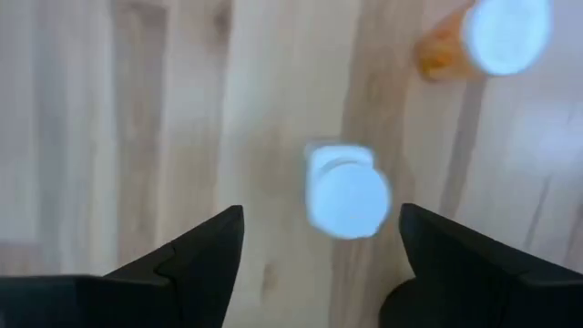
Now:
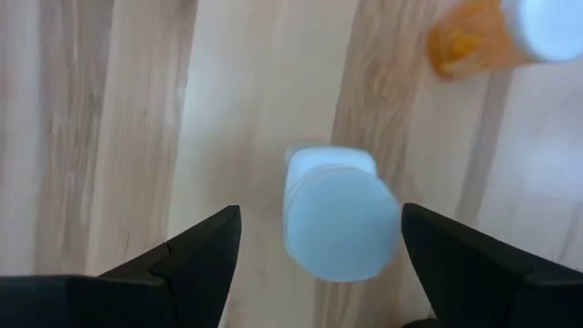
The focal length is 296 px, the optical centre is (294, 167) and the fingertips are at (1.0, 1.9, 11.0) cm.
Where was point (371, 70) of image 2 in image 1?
[370, 76]
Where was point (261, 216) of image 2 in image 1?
[289, 201]
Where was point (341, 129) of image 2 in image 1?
[348, 128]
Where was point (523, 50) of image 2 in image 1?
[477, 69]
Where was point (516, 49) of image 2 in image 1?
[473, 68]
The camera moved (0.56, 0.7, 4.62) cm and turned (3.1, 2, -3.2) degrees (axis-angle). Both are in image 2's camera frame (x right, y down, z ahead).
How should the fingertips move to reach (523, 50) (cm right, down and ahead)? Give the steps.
In image 1: (477, 69)
Lens distortion: small
Without the rotation = (477, 69) rotated by (-3.1, -2, 3.2) degrees = (465, 98)
Shift in x = 465 - 523 = -58 px
Pixels from centre = 465 - 294 = 171 px
Depth = (focal length * move right - pixels from centre * move ahead) / shift = (296 * 0.56 - 171 * 4.62) / (-58) = (165.76 - 790.02) / (-58) = -624.26 / (-58) = 10.8 cm
Right of the camera = (x - centre x) * depth / focal length = (523 - 294) * 10.8 / 296 = 8.4 cm
Down from the camera = (y - centre y) * depth / focal length = (50 - 167) * 10.8 / 296 = -4.3 cm
From the fingertips = (right, down, depth) - fingertips = (8.4, -4.3, 10.8) - (1.0, 1.9, 11.0) = (7.4, -6.2, -0.2) cm
Between the fingers? no
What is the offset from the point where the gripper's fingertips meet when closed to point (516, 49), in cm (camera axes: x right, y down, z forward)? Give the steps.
In image 1: (473, 68)
Lens distortion: small
Without the rotation = (473, 68) rotated by (-3.1, -2, 3.2) degrees = (461, 97)
Shift in x = 461 - 516 = -55 px
Pixels from centre = 461 - 294 = 167 px
Depth = (focal length * move right - pixels from centre * move ahead) / shift = (296 * 0.56 - 167 * 4.62) / (-55) = (165.76 - 771.54) / (-55) = -605.78 / (-55) = 11.0 cm
Right of the camera ~ 8.4 cm
Down from the camera ~ -4.5 cm
From the fingertips = (right, down, depth) - fingertips = (8.4, -4.5, 11.0) - (1.0, 1.9, 11.0) = (7.4, -6.4, 0.0) cm
Between the fingers? no
